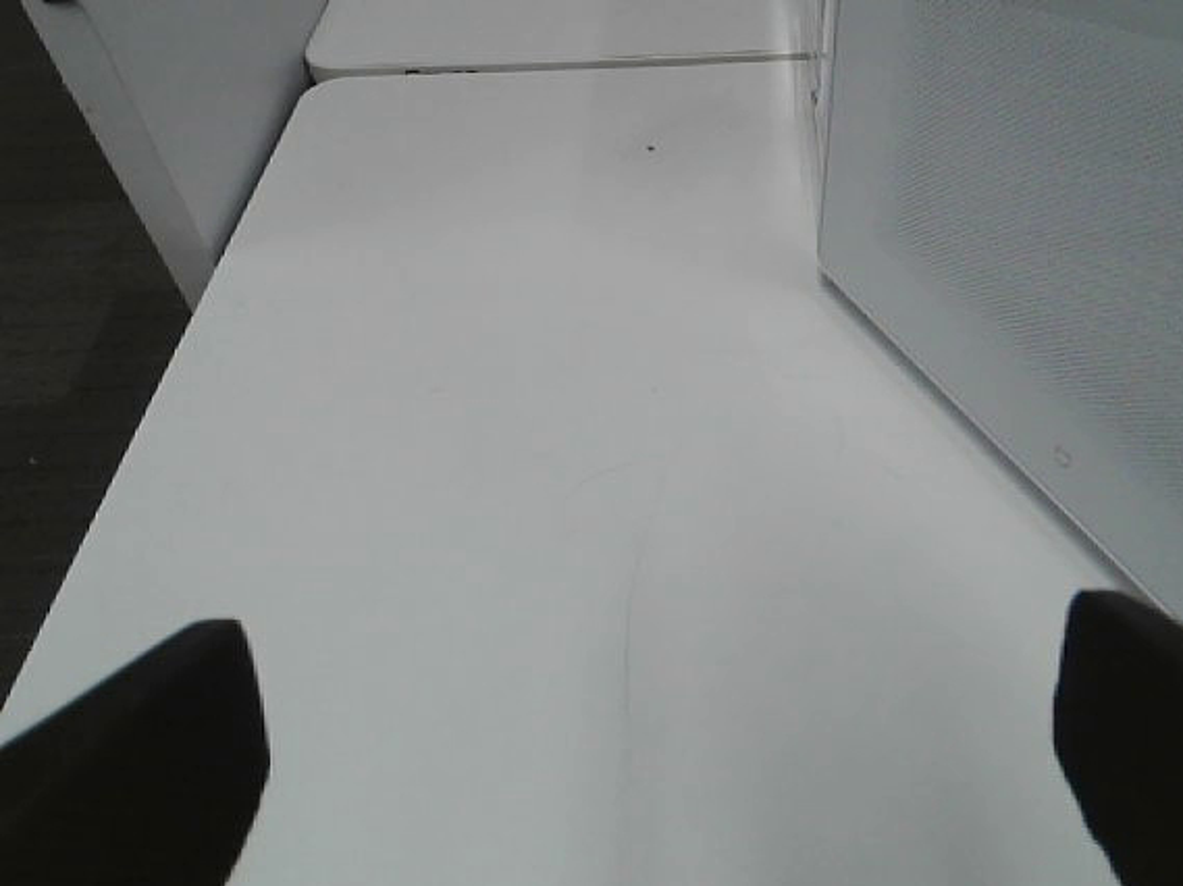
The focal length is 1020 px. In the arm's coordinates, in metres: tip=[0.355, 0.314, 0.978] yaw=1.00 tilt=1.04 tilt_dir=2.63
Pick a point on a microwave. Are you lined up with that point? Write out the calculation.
Microwave: pixel (1082, 269)
Going straight down, the gripper lands: below the image
Error right in the image: about 0.136 m
Error up in the image: about 0.224 m
Image right, in the arm's axes = (cos(yaw), sin(yaw)) = (cos(1.00), sin(1.00)) = (0.540, 0.841)
Image up, in the arm's axes = (-sin(yaw), cos(yaw)) = (-0.841, 0.540)
Move = error right * image right + error up * image up = 0.136 * (0.540, 0.841) + 0.224 * (-0.841, 0.540) = (-0.115, 0.235) m
New position = tip + move = (0.355, 0.314) + (-0.115, 0.235) = (0.240, 0.549) m
Length of the move = sqrt((-0.115)^2 + 0.235^2) = 0.262 m
Lined up (within 0.02 m)? 0.262 >= 0.02, so no
